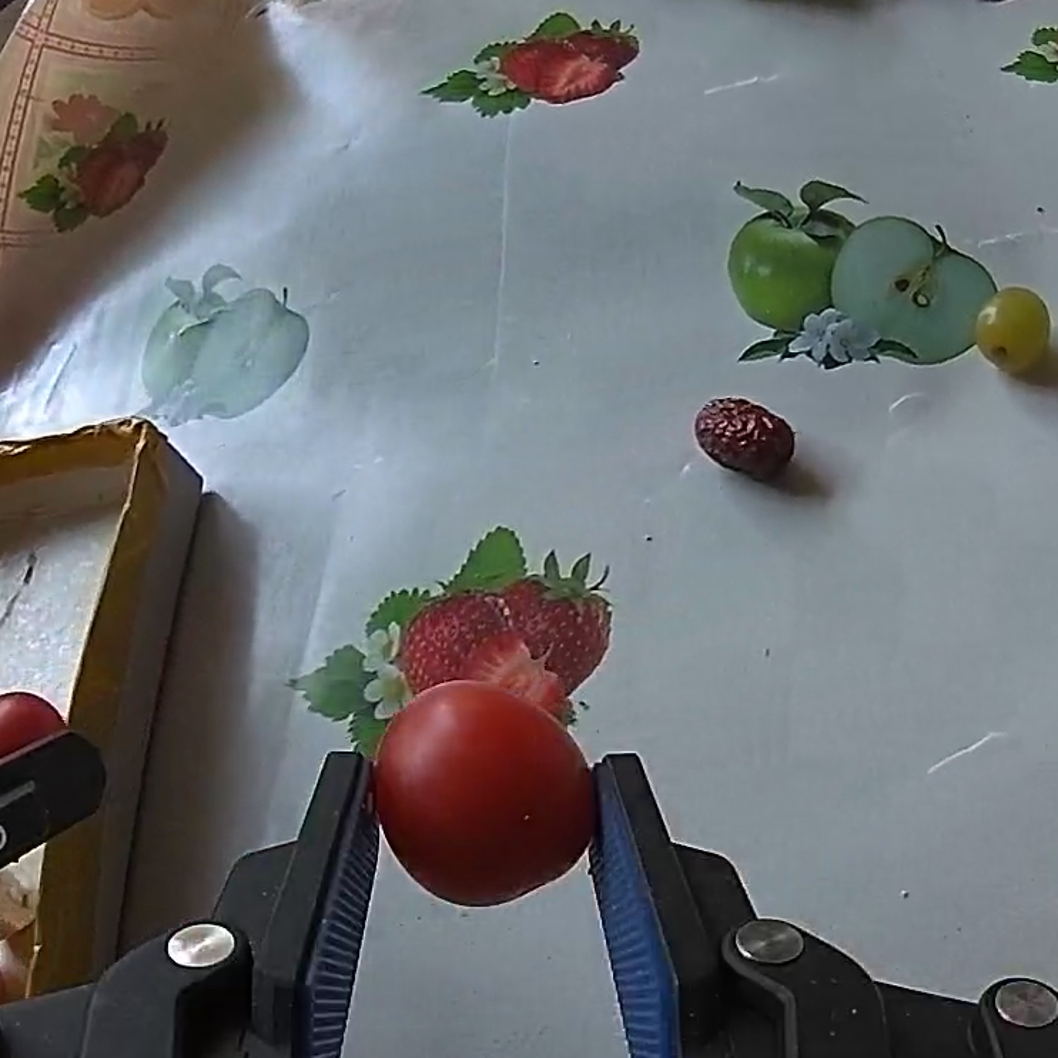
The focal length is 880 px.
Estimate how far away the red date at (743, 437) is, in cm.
25.1
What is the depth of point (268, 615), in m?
0.278
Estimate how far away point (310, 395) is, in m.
0.322
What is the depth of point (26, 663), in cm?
30.3
